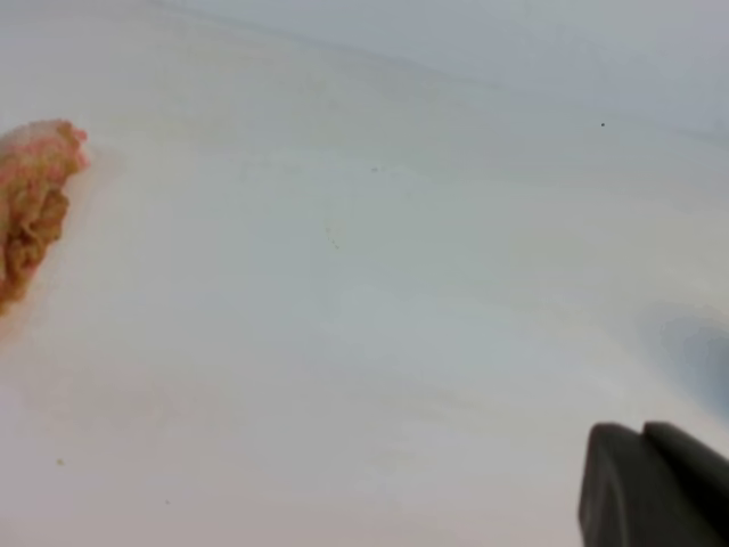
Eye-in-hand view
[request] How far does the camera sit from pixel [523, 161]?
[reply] 0.436 meters
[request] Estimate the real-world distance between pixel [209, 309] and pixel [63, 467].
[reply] 0.092 meters
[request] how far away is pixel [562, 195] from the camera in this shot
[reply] 0.416 meters
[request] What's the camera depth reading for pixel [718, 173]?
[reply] 0.476 meters
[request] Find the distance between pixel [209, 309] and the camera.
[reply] 0.296 meters
